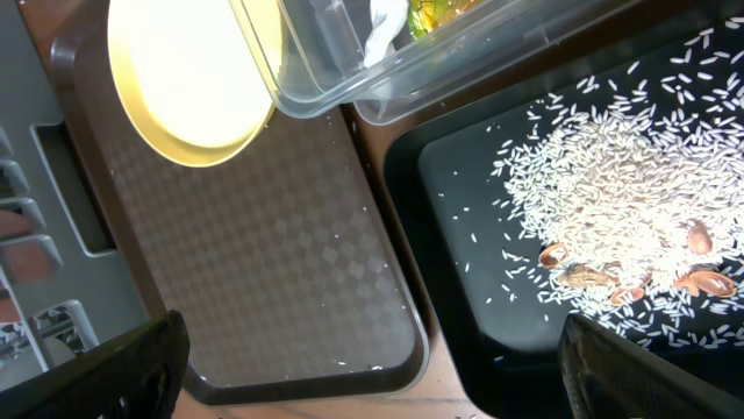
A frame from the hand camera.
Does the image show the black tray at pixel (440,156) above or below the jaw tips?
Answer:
above
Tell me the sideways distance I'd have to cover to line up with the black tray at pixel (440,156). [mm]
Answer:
45 mm to the right
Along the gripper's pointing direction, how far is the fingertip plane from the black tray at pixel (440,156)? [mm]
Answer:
approximately 166 mm
